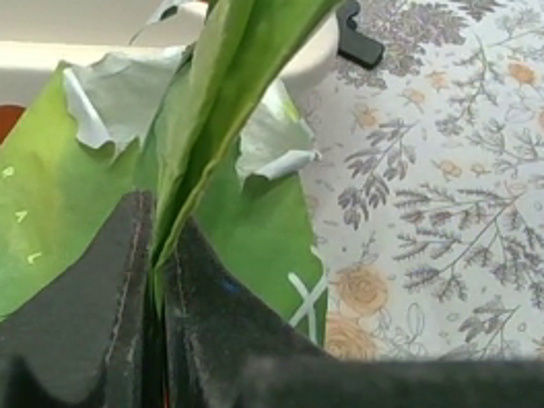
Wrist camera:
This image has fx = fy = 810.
> If I drew a straight line from pixel (273, 238) to pixel (524, 190), how long would it be (inches)?
about 13.7 inches
> What's the straight distance from pixel (423, 64) over to pixel (474, 273) (inches)?
about 7.3 inches
> Give me the difference in range between pixel (437, 13) and pixel (60, 190), the first being farther. Give it in inches.
about 17.4 inches
